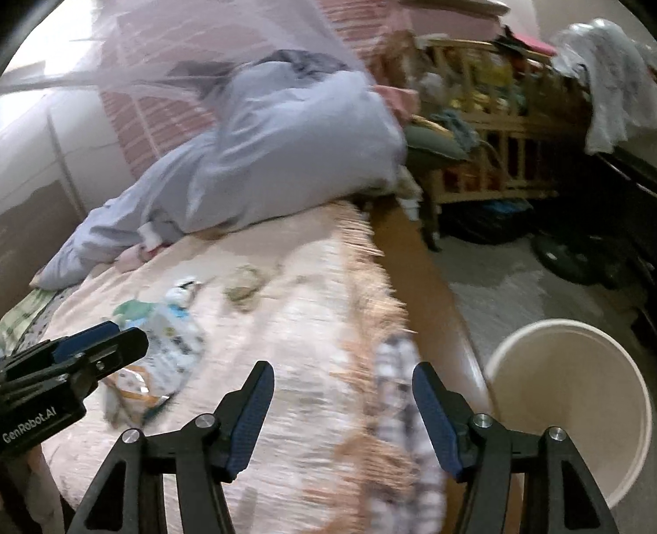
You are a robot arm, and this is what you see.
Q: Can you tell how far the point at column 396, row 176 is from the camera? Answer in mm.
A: 392
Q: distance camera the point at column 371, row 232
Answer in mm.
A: 360
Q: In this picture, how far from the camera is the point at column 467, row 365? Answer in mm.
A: 185
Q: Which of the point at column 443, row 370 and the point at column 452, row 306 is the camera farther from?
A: point at column 452, row 306
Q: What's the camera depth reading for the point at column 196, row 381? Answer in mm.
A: 242
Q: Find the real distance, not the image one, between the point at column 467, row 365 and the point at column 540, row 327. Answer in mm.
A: 183
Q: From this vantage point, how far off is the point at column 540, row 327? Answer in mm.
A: 266
